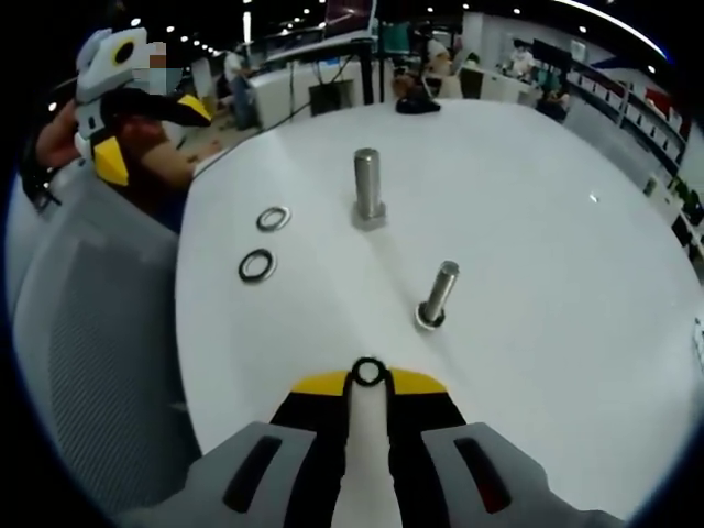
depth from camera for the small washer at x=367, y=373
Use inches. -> 5.1
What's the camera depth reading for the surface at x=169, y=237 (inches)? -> 8.6
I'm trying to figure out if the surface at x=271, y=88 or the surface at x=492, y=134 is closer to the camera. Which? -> surface at x=492, y=134
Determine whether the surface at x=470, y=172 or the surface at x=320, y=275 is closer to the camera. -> surface at x=320, y=275
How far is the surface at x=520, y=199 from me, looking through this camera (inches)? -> 8.7
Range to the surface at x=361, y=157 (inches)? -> 6.0
